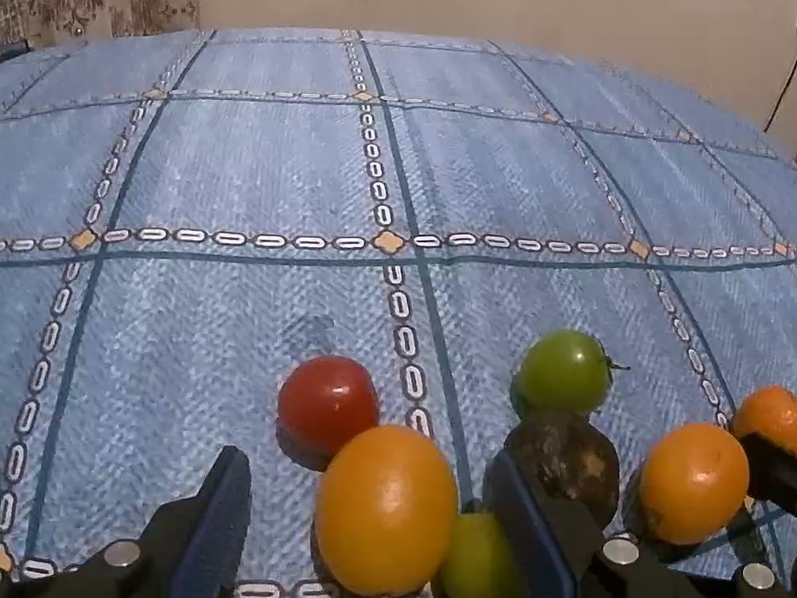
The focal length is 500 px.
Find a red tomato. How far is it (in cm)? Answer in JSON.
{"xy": [325, 398], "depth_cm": 12.9}
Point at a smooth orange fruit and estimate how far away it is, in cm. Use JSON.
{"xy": [388, 492], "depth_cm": 10.5}
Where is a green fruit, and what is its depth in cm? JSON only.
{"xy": [482, 579], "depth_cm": 10.3}
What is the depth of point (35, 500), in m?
0.116
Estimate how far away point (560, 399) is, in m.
0.143
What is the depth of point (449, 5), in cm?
84.4
